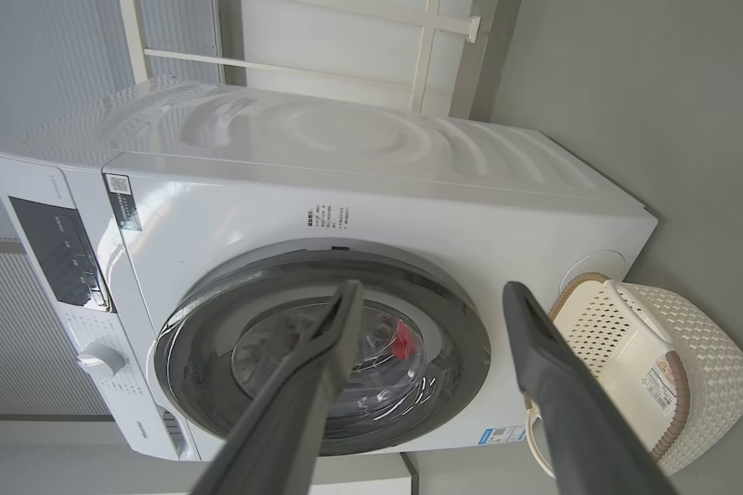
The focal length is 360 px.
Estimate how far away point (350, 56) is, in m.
1.082
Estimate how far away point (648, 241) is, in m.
0.535
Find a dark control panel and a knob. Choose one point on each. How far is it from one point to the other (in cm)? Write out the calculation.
Dark control panel: pixel (61, 256), depth ≈ 39.6 cm
Knob: pixel (100, 359), depth ≈ 46.5 cm
Offset in the image plane ≈ 14.5 cm
Depth offset = 46.5 - 39.6 = 6.9 cm
Distance = √(offset in the image plane² + depth offset²) = √(14.5² + 6.9²) = 16.1 cm
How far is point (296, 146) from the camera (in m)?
0.477
